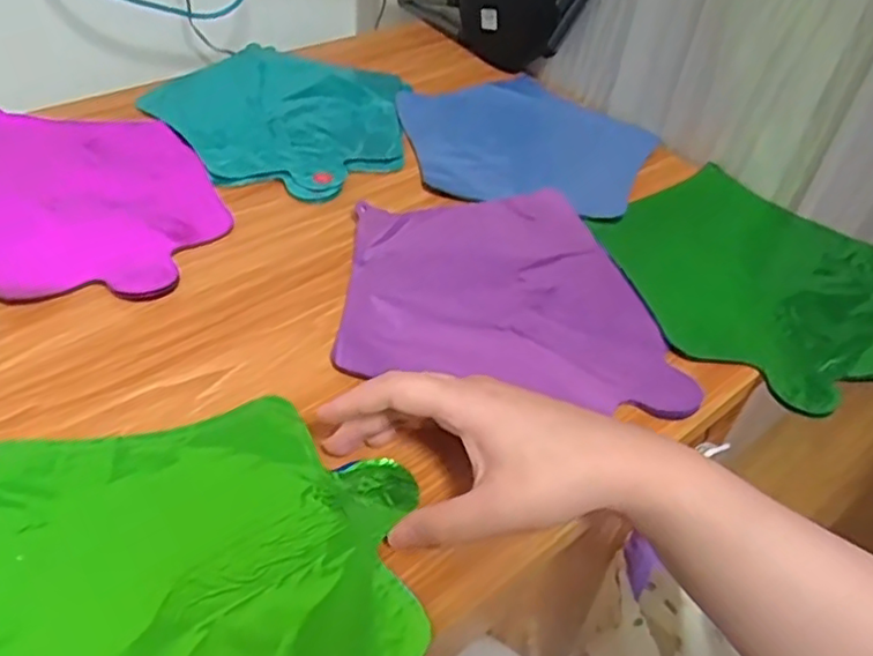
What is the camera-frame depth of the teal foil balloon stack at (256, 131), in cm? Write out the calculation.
Edges: (135, 103), (404, 152)
Actual span across the line of sight ~ 24.4 cm
Span in pixels = sqrt((404 - 135)**2 + (152 - 103)**2) = 273 px
Focal length ~ 730 px
Distance = focal length * actual span / span in pixels = 730 * 24.4 / 273 = 65.2 cm
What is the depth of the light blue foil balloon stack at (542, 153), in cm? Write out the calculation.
Edges: (395, 107), (657, 146)
Actual span across the line of sight ~ 24.1 cm
Span in pixels = sqrt((657 - 395)**2 + (146 - 107)**2) = 265 px
Distance = focal length * actual span / span in pixels = 730 * 24.1 / 265 = 66.4 cm
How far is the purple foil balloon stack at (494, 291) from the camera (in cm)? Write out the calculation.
Edges: (334, 339), (702, 396)
Actual span across the line of sight ~ 25.6 cm
Span in pixels = sqrt((702 - 334)**2 + (396 - 339)**2) = 372 px
Distance = focal length * actual span / span in pixels = 730 * 25.6 / 372 = 50.2 cm
